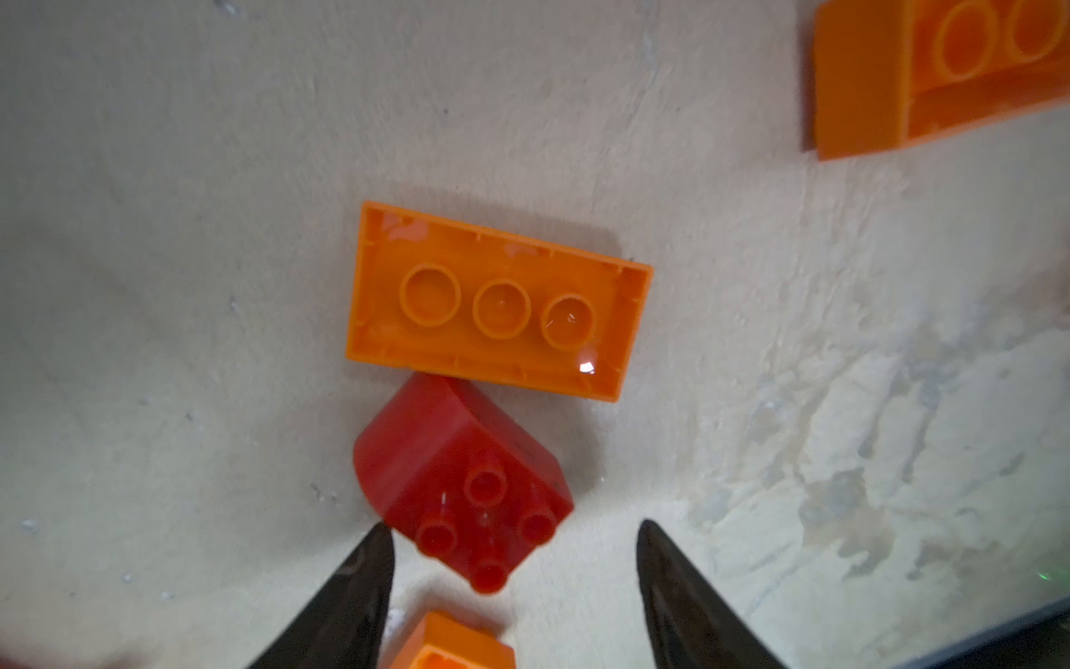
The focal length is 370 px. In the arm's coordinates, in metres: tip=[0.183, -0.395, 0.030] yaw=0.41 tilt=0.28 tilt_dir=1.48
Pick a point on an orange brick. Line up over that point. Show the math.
Orange brick: at (477, 303)
Where the gripper would land: (517, 535)
Error right in the picture ~ -0.009 m
Error up in the picture ~ 0.056 m
Picture right, in the arm's axes = (cos(yaw), sin(yaw)) = (cos(0.41), sin(0.41)) = (0.917, 0.399)
Picture up, in the arm's axes = (-sin(yaw), cos(yaw)) = (-0.399, 0.917)
Move = error right * picture right + error up * picture up = -0.009 * (0.917, 0.399) + 0.056 * (-0.399, 0.917) = (-0.031, 0.048) m
New position = tip + move = (0.183, -0.395) + (-0.031, 0.048) = (0.152, -0.347) m
Distance to move = sqrt((-0.031)**2 + 0.048**2) = 0.057 m
Lined up already (within 0.02 m)? 0.057 >= 0.02, so no
